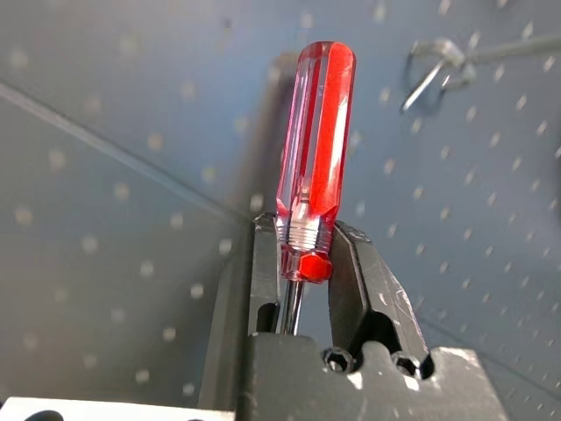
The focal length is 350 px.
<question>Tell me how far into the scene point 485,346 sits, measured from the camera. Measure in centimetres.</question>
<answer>Approx. 23.3 cm</answer>
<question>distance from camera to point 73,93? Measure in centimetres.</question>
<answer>Approx. 13.0 cm</answer>
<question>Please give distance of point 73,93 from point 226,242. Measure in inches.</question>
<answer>Approx. 3.3 in</answer>
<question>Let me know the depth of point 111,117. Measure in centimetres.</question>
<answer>Approx. 13.5 cm</answer>
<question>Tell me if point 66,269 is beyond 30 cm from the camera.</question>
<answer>No</answer>
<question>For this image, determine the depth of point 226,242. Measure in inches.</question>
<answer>Approx. 6.3 in</answer>
